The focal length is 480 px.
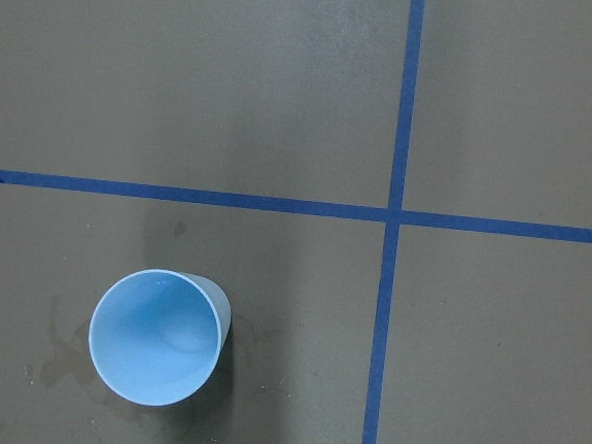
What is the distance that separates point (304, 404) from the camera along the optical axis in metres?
0.344

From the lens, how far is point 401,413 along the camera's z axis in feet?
1.116

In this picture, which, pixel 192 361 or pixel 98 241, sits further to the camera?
pixel 98 241

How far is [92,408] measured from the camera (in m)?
0.353

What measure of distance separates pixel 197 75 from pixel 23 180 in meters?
0.155

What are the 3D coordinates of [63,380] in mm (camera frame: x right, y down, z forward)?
(-176, 120, 355)

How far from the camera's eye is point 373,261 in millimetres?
343

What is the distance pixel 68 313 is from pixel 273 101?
8.71 inches

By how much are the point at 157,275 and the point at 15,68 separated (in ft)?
0.690

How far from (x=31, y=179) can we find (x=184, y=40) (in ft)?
0.513

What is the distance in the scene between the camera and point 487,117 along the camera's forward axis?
0.341 m

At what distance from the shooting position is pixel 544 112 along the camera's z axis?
13.33 inches

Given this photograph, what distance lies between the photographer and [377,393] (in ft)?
1.119

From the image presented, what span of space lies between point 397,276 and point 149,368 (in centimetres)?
18.0

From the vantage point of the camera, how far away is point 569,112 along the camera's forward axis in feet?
1.108

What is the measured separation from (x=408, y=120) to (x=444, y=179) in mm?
50

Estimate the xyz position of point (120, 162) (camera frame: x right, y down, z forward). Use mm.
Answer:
(-131, -45, 354)

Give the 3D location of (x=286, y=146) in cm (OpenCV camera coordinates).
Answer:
(-0.7, -5.5, 34.8)

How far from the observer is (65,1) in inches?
14.14

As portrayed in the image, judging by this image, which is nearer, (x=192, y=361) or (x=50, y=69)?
(x=192, y=361)
